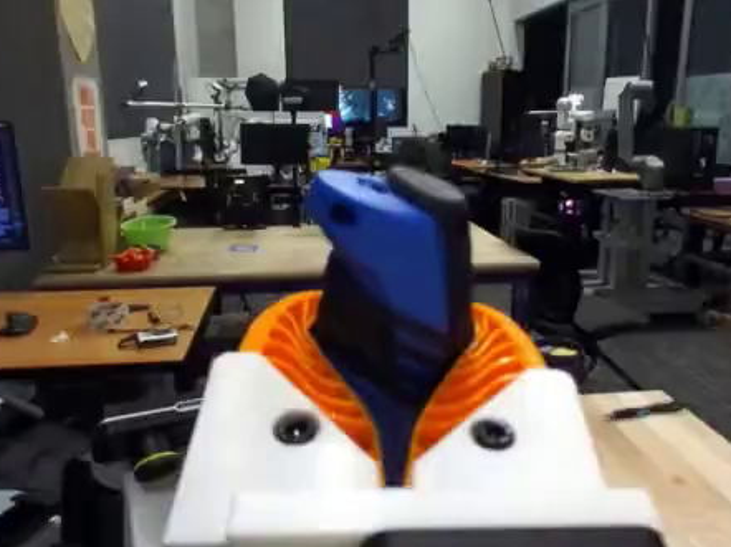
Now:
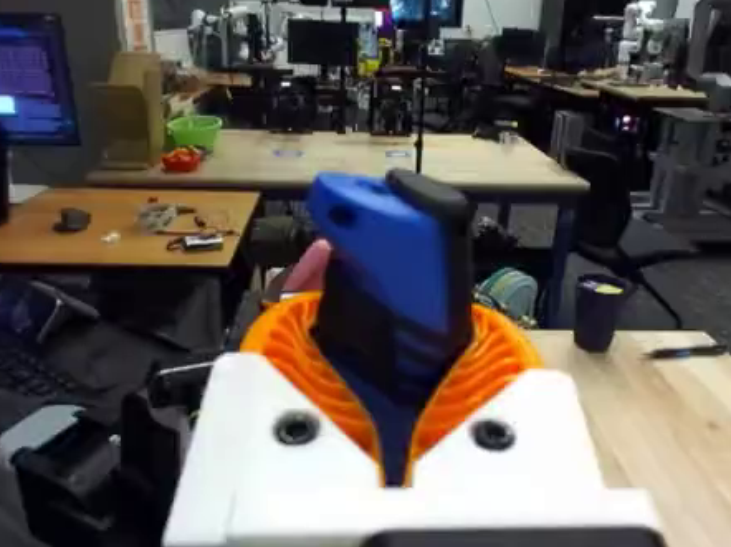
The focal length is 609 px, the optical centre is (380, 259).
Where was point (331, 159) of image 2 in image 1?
[287, 251]
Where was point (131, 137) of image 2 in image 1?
[82, 239]
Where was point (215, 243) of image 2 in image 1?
[169, 338]
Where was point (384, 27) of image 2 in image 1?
[334, 128]
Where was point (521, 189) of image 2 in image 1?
[477, 268]
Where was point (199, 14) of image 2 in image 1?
[153, 122]
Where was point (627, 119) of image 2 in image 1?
[570, 203]
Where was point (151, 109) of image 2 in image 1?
[103, 210]
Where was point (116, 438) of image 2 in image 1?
[57, 519]
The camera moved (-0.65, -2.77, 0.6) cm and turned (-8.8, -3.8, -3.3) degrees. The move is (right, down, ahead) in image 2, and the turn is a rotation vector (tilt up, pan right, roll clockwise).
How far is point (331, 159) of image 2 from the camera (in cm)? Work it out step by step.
Match in image 1: (287, 251)
Lens distortion: small
With the camera's turn undone = (287, 251) rotated by (8.8, 3.8, 3.3) degrees = (330, 153)
Shift in y = 153 - 159 = -6 px, too small to triangulate
Depth by eye ≈ 240.7 cm
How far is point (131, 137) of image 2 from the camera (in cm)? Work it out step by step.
Match in image 1: (82, 239)
Lens distortion: small
With the camera's turn undone = (82, 239) rotated by (8.8, 3.8, 3.3) degrees = (130, 130)
Shift in y = 130 - 137 = -7 px, too small to triangulate
Depth by eye ≈ 214.5 cm
